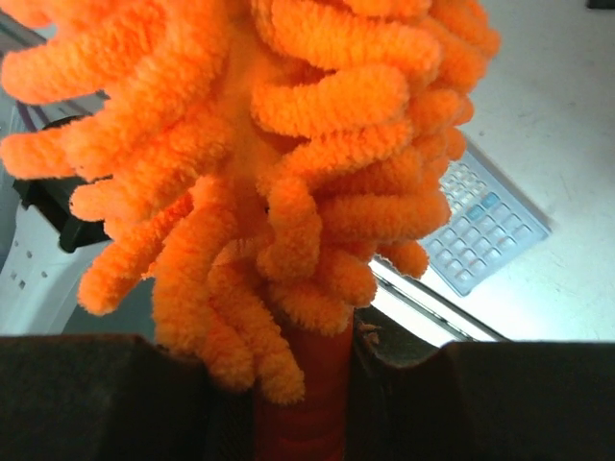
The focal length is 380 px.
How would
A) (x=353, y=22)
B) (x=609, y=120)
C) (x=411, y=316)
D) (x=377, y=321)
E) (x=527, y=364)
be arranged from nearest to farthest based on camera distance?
(x=527, y=364)
(x=353, y=22)
(x=377, y=321)
(x=609, y=120)
(x=411, y=316)

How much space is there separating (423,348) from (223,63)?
0.06 m

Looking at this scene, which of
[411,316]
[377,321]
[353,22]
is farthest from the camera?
[411,316]

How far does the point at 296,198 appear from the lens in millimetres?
67

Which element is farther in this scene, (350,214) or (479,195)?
(479,195)

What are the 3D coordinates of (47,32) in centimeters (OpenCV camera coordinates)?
(-28.6, -22.4, 41.8)

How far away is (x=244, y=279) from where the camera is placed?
2.94 inches

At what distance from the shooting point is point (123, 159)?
6.1 centimetres

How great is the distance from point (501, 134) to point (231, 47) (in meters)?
0.27

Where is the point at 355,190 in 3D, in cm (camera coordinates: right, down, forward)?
(0.9, -0.8, 7.3)

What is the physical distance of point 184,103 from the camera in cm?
6.1

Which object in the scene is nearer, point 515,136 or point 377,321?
point 377,321

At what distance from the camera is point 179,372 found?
4.4 cm

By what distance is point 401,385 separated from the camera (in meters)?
0.05

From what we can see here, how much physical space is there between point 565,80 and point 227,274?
0.28m

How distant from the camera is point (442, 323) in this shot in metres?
0.32

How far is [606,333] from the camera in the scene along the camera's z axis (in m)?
0.28

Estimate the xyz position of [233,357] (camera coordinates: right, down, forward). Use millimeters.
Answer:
(-12, 20, 62)

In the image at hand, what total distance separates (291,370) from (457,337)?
0.29 m

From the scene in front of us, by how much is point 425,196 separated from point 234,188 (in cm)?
3.7

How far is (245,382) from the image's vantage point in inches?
2.46

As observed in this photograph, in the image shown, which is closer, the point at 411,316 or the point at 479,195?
the point at 479,195

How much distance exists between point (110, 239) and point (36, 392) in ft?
0.96
